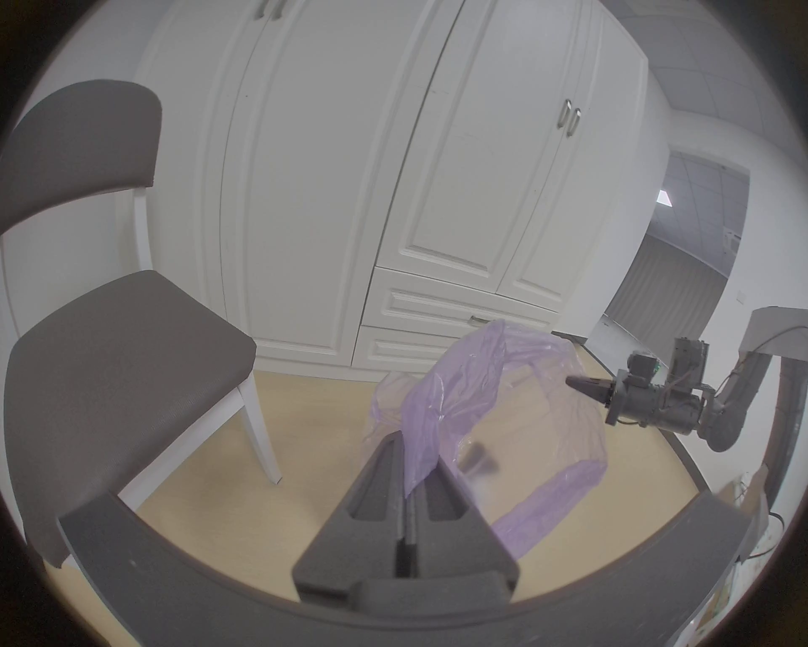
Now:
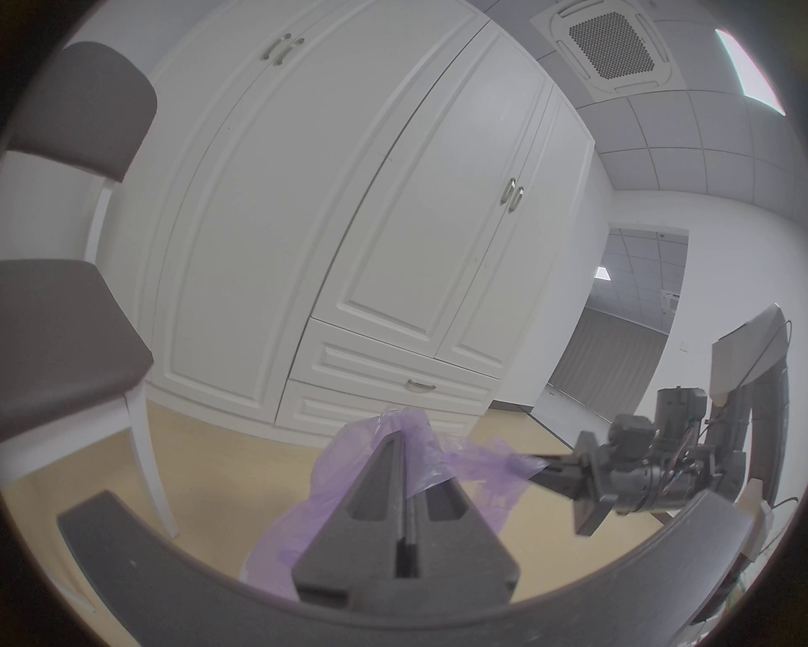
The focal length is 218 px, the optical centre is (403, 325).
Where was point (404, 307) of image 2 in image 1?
[465, 246]
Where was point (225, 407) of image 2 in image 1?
[305, 359]
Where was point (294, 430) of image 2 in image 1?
[368, 369]
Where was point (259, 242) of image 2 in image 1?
[312, 202]
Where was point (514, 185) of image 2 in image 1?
[570, 106]
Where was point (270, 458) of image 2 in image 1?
[350, 397]
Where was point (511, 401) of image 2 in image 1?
[568, 332]
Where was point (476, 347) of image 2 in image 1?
[536, 280]
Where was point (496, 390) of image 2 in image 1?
[554, 322]
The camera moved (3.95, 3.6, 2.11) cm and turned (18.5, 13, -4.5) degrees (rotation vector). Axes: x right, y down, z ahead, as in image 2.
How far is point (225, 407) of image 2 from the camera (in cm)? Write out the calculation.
Match in image 1: (305, 359)
Lens distortion: too large to triangulate
Estimated depth ≈ 49.5 cm
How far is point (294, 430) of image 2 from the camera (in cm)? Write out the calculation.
Match in image 1: (368, 369)
Lens distortion: too large to triangulate
Estimated depth ≈ 60.7 cm
